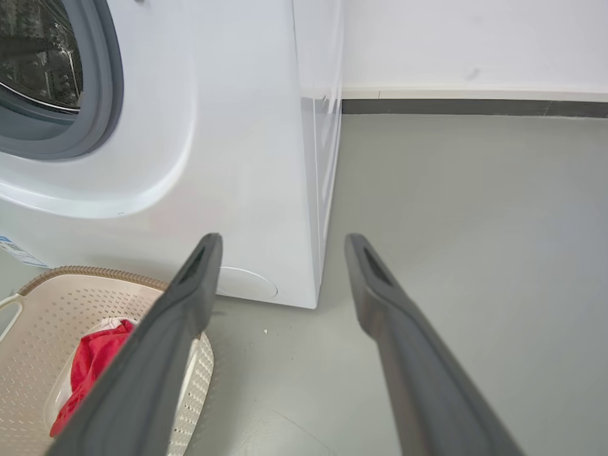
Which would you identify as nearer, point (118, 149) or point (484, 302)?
point (118, 149)

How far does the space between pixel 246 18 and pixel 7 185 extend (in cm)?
43.3

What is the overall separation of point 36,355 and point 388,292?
0.59 metres

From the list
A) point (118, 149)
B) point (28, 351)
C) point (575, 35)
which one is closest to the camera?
point (118, 149)

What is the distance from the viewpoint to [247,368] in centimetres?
48.7

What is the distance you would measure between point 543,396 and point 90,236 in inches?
26.50

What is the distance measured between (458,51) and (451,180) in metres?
0.30

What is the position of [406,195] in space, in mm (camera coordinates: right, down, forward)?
(217, -71, 688)

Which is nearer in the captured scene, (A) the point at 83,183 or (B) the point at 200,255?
(B) the point at 200,255

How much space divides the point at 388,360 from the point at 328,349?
0.45 metres

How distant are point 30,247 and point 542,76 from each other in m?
1.12

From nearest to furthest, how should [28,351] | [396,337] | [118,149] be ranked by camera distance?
[396,337]
[118,149]
[28,351]

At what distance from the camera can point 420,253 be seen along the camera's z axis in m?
0.60

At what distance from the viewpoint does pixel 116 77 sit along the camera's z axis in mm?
241

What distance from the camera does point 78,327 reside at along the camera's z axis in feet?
1.66

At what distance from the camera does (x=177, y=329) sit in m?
0.07

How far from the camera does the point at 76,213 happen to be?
388 mm

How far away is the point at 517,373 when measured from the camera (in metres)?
0.46

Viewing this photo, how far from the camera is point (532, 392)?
17.64 inches

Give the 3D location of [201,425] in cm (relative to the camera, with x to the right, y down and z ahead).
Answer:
(-15.0, 28.8, 44.3)

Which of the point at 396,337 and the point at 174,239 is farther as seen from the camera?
the point at 174,239

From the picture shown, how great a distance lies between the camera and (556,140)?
75.5cm

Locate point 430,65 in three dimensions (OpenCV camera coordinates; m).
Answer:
(0.298, -0.385, 0.755)
